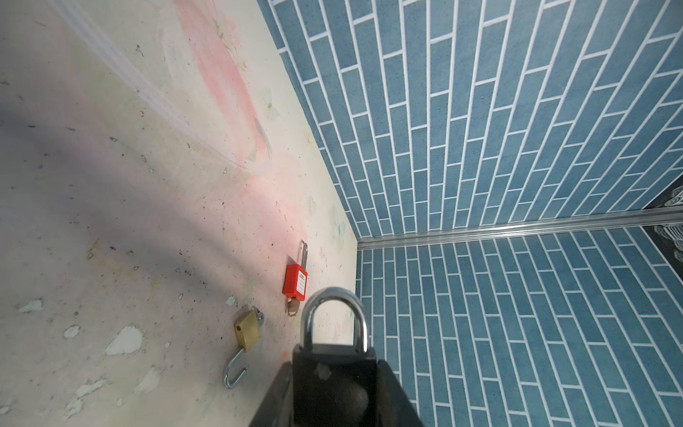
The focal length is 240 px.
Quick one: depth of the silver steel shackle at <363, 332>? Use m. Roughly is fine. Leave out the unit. 0.09
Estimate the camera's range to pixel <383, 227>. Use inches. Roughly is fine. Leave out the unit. 34
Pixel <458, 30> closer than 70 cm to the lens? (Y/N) Y.
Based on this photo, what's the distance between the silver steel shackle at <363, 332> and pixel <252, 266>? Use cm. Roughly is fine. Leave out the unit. 24
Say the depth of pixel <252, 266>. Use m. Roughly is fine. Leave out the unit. 0.31
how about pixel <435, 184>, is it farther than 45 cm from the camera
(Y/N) Y.
